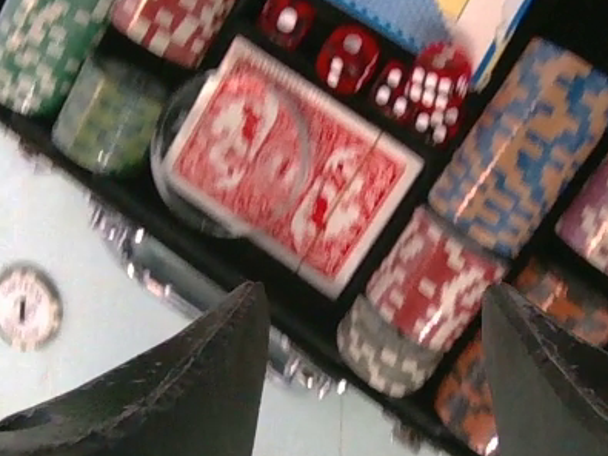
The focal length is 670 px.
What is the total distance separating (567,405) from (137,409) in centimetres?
5.3

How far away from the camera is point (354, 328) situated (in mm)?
248

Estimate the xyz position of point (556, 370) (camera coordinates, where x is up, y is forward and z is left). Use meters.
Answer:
(-0.020, 0.090, -0.035)

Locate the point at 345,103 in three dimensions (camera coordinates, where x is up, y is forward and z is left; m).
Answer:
(0.048, 0.258, -0.017)

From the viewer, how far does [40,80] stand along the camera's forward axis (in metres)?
0.278

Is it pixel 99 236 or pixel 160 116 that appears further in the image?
pixel 99 236

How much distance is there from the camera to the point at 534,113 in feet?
0.690

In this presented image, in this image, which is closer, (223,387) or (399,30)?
(223,387)

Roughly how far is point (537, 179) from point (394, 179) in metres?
0.056

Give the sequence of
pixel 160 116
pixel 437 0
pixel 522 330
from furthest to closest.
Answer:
pixel 160 116
pixel 437 0
pixel 522 330

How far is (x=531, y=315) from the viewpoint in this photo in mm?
116

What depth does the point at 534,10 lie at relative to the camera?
0.731 feet

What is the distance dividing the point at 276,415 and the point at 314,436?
2.0 centimetres

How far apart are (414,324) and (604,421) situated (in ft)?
0.533

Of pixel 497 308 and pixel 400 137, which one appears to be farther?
pixel 400 137

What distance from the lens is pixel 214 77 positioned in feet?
0.875

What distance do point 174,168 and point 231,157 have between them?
2.5cm

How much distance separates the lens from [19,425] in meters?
0.080

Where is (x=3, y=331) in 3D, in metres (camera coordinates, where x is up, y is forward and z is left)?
(-0.052, 0.351, 0.150)

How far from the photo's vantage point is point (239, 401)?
4.80 inches

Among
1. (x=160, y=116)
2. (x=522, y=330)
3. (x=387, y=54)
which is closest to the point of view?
(x=522, y=330)

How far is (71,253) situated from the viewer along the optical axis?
1.095ft

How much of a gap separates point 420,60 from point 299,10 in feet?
0.173
